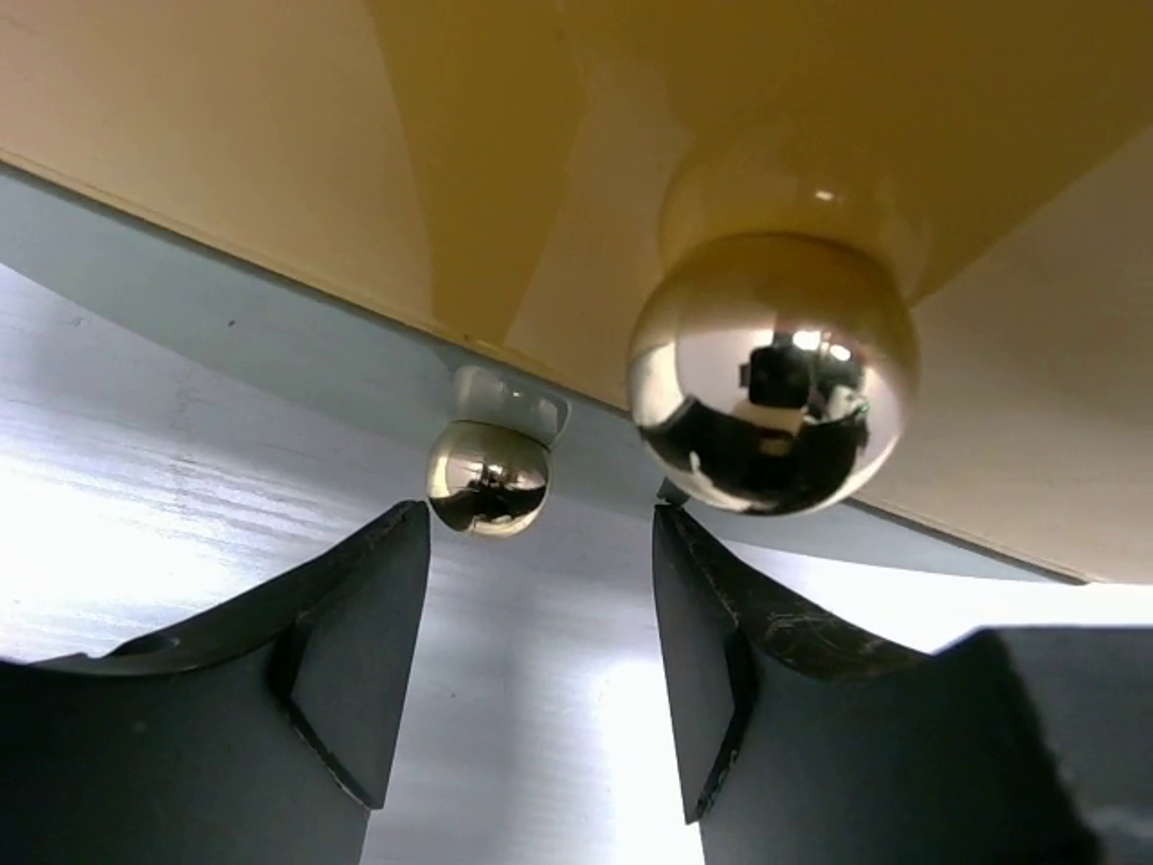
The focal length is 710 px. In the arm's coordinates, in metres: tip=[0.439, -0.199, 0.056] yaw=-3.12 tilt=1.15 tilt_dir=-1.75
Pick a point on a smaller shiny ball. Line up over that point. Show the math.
Smaller shiny ball: at (487, 478)
Spot straight below the gripper: (479, 534)
Gap right in the image: about -0.018 m
Gap up in the image: about 0.004 m
Image right, in the arm's axes = (cos(yaw), sin(yaw)) = (cos(-3.12), sin(-3.12)) = (-1.000, -0.022)
Image up, in the arm's axes = (-sin(yaw), cos(yaw)) = (0.022, -1.000)
Move = gap right * image right + gap up * image up = -0.018 * (-1.000, -0.022) + 0.004 * (0.022, -1.000) = (0.018, -0.004) m
Goal = tip + move = (0.439, -0.199) + (0.018, -0.004) = (0.457, -0.203) m
Length of the move = sqrt(0.018^2 + (-0.004)^2) = 0.018 m
Lined up already (within 0.02 m)? 0.018 < 0.02, so yes
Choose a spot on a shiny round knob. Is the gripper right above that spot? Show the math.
Shiny round knob: at (775, 370)
Spot straight below the gripper: (479, 534)
Gap right in the image: about -0.017 m, ignoring height (the point only appears right of the landing spot because of the viewpoint)
Gap up in the image: about 0.001 m
Image right, in the arm's axes = (cos(yaw), sin(yaw)) = (cos(-3.12), sin(-3.12)) = (-1.000, -0.022)
Image up, in the arm's axes = (-sin(yaw), cos(yaw)) = (0.022, -1.000)
Move = gap right * image right + gap up * image up = -0.017 * (-1.000, -0.022) + 0.001 * (0.022, -1.000) = (0.017, -0.001) m
Goal = tip + move = (0.439, -0.199) + (0.017, -0.001) = (0.456, -0.200) m
Length of the move = sqrt(0.017^2 + (-0.001)^2) = 0.017 m
Lined up (within 0.02 m)? 0.017 < 0.02, so yes
